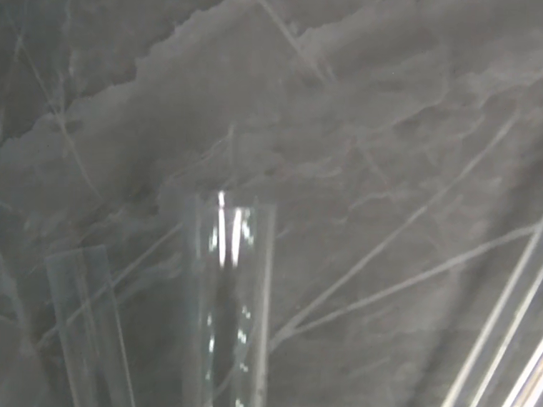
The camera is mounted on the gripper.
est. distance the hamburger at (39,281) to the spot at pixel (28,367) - Not in this picture
distance camera to the spot at pixel (185,354) - 12 cm
